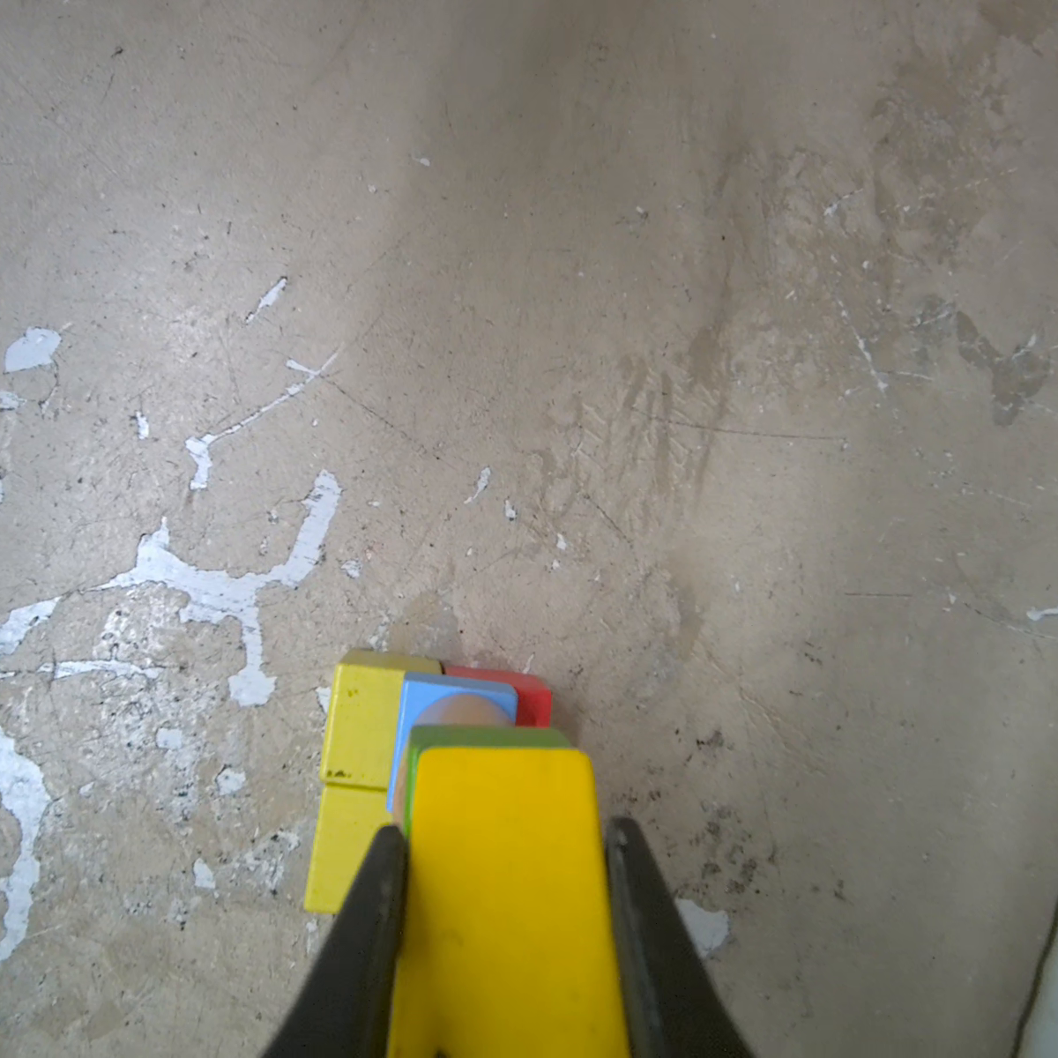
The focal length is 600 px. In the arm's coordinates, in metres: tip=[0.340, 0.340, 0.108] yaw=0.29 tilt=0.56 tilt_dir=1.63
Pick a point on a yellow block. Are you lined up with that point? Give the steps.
Yellow block: at (509, 957)
Spot straight below the gripper: (485, 864)
Error right in the picture ≈ 0.001 m
Error up in the picture ≈ -0.006 m
Picture right, in the arm's axes = (cos(yaw), sin(yaw)) = (cos(0.29), sin(0.29)) = (0.958, 0.286)
Picture up, in the arm's axes = (-sin(yaw), cos(yaw)) = (-0.286, 0.958)
Move = error right · picture right + error up · picture up = 0.001 · (0.958, 0.286) + (-0.006) · (-0.286, 0.958) = (0.003, -0.005) m
New position = tip + move = (0.340, 0.340) + (0.003, -0.005) = (0.343, 0.335) m
Distance to move = √(0.003² + (-0.005)²) = 0.006 m
Lined up (within 0.02 m)? 0.006 < 0.02, so yes
